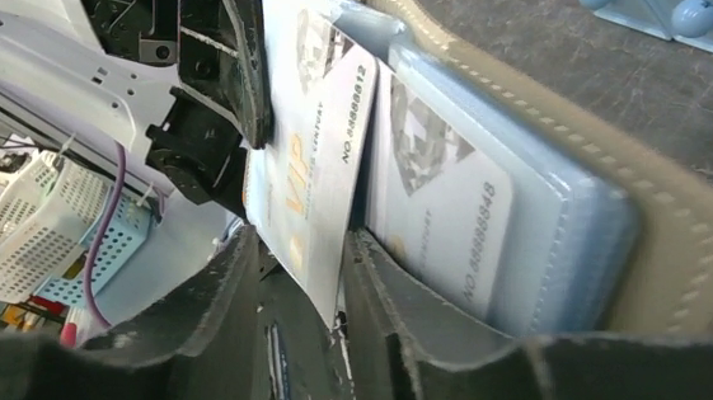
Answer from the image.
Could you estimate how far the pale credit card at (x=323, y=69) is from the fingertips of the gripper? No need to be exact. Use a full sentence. The straight-line distance between the gripper tips and the pale credit card at (x=323, y=69) is 4 cm.
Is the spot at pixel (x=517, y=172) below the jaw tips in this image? No.
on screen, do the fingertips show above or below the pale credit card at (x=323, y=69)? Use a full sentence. In the picture, the fingertips are below the pale credit card at (x=323, y=69).
